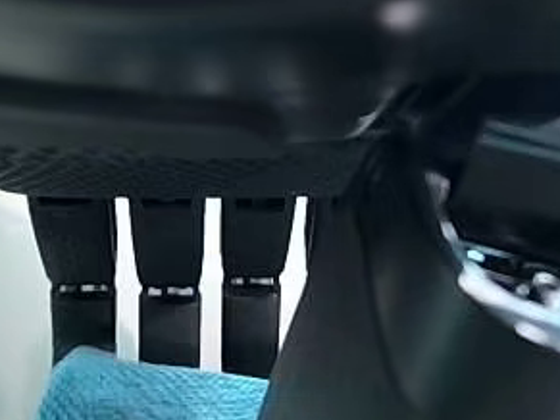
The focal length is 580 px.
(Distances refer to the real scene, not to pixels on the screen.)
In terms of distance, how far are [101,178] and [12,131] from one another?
0.02m

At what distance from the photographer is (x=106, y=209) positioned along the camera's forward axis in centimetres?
11.9

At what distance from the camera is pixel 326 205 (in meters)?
0.10

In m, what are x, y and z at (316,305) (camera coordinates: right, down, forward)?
(0.005, 0.012, 0.075)

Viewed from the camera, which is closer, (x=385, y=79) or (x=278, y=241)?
(x=385, y=79)

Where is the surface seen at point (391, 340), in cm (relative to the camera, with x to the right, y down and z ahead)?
(1.2, 1.4, 6.1)

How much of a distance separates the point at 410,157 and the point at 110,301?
0.09 metres

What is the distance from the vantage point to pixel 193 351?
0.14m

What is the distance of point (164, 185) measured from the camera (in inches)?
3.42

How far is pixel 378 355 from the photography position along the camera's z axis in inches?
2.45

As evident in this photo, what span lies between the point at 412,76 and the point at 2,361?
0.591 feet

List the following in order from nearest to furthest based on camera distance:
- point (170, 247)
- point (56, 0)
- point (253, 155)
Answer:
point (56, 0) < point (253, 155) < point (170, 247)

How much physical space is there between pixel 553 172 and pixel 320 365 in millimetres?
33

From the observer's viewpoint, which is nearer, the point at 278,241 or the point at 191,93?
the point at 191,93

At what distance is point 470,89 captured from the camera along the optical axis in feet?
0.21

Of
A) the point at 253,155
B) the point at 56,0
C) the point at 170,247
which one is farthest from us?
the point at 170,247

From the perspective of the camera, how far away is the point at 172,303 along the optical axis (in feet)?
0.46

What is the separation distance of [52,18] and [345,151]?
0.131ft

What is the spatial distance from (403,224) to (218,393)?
0.07 meters

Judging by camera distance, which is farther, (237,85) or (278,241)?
(278,241)

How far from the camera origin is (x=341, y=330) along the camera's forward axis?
0.224ft

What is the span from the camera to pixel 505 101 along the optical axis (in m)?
0.06

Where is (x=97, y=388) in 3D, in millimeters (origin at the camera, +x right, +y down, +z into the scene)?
(-36, 35, 109)
